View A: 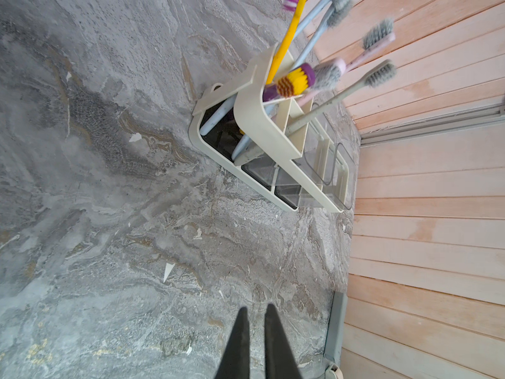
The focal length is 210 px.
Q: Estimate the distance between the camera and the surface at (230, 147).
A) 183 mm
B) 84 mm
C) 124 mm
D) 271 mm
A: D
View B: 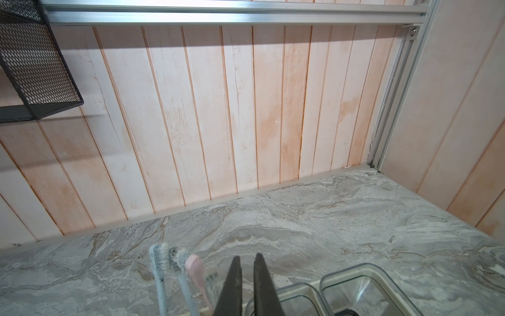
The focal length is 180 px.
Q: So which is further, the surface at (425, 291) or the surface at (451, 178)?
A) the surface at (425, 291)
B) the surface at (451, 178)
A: B
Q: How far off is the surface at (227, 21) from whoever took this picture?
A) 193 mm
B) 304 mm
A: B
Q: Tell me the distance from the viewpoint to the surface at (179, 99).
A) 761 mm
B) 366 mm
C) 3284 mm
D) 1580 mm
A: B
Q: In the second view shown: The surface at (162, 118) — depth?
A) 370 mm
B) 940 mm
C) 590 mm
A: A
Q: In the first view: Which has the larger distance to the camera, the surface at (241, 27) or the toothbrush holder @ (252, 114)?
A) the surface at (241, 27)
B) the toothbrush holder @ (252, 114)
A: A
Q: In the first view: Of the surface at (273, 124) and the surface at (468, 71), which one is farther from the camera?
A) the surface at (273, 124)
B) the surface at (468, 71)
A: B
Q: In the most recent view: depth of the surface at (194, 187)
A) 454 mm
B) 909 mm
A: A
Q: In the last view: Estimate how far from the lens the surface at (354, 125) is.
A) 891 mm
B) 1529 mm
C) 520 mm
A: C
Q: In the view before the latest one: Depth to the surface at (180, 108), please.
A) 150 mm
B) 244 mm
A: B
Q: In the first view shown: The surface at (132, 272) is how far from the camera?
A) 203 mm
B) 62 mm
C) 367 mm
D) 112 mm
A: A
